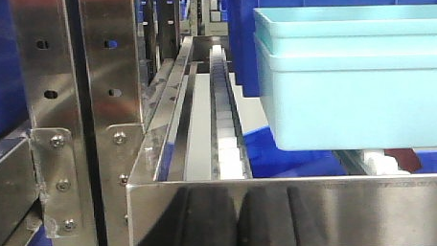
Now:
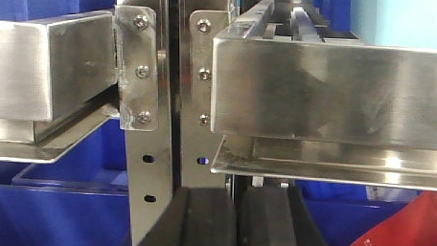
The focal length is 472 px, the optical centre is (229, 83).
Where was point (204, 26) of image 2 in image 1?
[120, 138]
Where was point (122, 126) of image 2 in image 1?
[48, 236]
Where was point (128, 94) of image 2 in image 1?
[51, 206]
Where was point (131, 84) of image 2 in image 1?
[53, 197]
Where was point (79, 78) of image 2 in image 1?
[0, 218]
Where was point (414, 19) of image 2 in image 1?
[306, 121]
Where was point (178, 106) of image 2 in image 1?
[102, 209]
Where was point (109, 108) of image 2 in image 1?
[33, 219]
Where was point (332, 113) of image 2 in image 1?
hidden
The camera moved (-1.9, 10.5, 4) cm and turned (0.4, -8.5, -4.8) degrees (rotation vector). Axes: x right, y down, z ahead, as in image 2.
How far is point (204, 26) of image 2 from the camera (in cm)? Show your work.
In image 1: (120, 138)
Lens distortion: small
With the camera's turn undone = (120, 138) rotated by (-0.4, 8.5, 4.8) degrees = (187, 134)
Shift in y = 134 - 26 = 108 px
Pixels from centre = 134 - 83 = 51 px
Depth = (focal length × move down - pixels from centre × move ahead) / shift = (472 × 10.5 - 51 × 4) / 108 = (4956 - 204) / 108 = 4752 / 108 = 44.0 cm
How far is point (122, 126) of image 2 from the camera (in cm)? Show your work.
In image 1: (48, 236)
Lens distortion: small
With the camera's turn undone = (48, 236) rotated by (-0.4, 8.5, 4.8) degrees = (113, 220)
Shift in y = 220 - 126 = 94 px
Pixels from centre = 220 - 83 = 137 px
Depth = (focal length × move down - pixels from centre × move ahead) / shift = (472 × 10.5 - 137 × 4) / 94 = (4956 - 548) / 94 = 4408 / 94 = 46.9 cm
